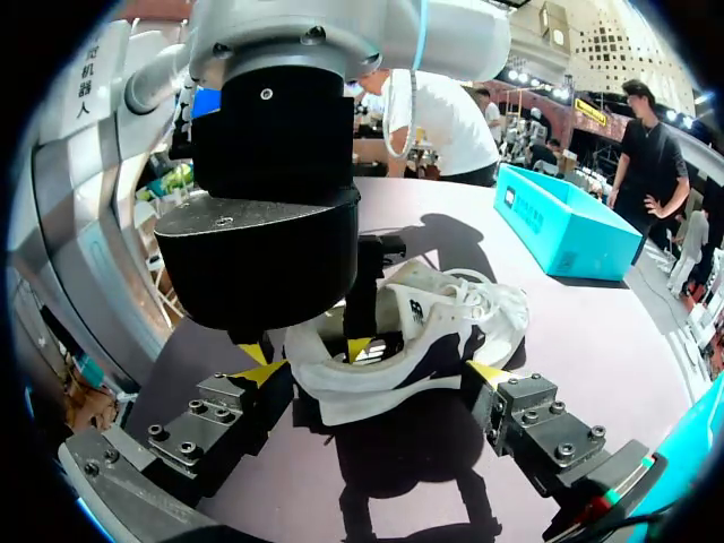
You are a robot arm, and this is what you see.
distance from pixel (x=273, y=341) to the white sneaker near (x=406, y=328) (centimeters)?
approx 18.7 cm
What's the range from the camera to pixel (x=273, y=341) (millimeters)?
274 mm, roughly.
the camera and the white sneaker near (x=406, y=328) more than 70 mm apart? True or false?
True.
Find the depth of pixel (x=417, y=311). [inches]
I'd estimate 7.2 in.
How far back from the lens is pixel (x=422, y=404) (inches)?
Looks like 8.5 in.
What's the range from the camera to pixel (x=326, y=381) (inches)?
Roughly 6.3 in.
